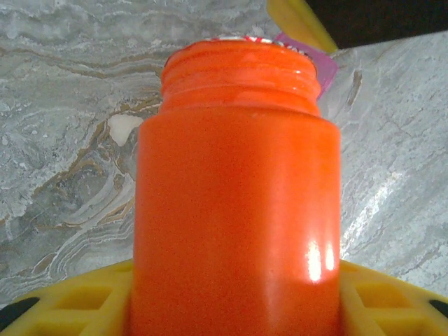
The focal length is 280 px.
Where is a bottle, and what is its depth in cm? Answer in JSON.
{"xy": [239, 199], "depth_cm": 5.5}
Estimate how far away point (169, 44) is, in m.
0.173
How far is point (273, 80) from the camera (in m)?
0.062
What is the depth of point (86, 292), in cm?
6.7
